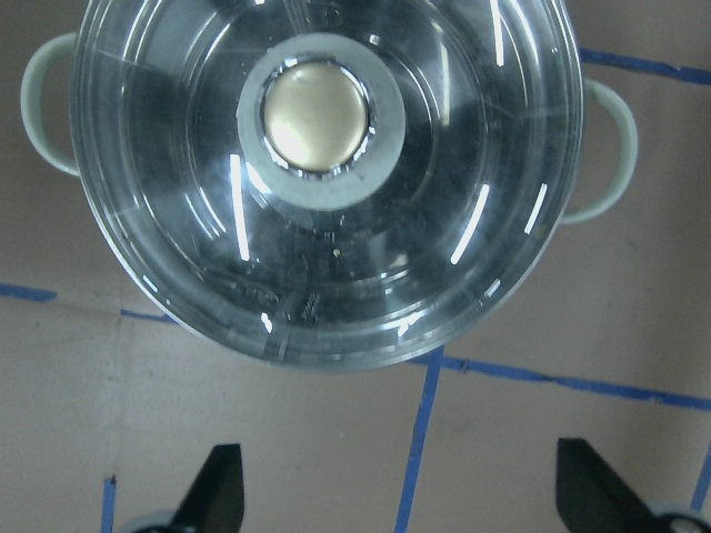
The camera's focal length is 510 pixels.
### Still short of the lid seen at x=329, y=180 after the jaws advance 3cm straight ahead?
yes

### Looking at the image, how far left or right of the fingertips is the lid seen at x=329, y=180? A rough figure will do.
left: 2cm

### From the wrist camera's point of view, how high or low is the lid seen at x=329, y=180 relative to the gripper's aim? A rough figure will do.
up: 9cm

